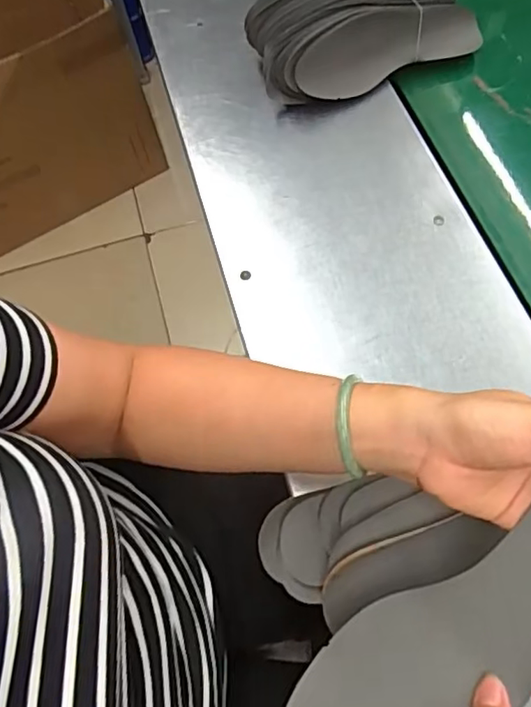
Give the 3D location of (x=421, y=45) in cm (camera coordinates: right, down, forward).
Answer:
(18.0, -35.8, 57.5)

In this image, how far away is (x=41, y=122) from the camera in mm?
1155

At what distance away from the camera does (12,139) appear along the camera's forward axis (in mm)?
1136

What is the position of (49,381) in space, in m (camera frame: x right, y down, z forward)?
(-0.114, 0.010, 0.320)

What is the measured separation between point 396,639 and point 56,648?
0.614ft

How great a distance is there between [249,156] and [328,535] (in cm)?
37.1

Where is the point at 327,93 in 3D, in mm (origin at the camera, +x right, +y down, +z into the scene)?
(66, -281, 550)

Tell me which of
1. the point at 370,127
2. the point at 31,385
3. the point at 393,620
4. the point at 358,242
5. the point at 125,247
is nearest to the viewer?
the point at 31,385

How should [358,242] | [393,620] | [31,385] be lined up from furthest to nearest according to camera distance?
1. [358,242]
2. [393,620]
3. [31,385]

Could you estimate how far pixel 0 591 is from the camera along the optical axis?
250 mm

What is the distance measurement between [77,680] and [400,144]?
0.510 m

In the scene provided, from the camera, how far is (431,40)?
576 mm

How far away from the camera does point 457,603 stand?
344 millimetres

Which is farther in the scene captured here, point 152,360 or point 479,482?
point 152,360

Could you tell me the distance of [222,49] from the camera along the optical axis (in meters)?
0.628

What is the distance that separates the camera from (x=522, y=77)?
1.961 ft

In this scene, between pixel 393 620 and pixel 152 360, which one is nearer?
pixel 393 620

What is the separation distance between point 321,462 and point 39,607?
161 millimetres

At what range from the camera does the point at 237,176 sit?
1.832 feet

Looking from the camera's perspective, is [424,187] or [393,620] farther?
[424,187]

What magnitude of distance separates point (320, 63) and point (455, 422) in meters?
0.407

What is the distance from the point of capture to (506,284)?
48.9 centimetres

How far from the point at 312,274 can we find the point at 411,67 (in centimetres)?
29.6
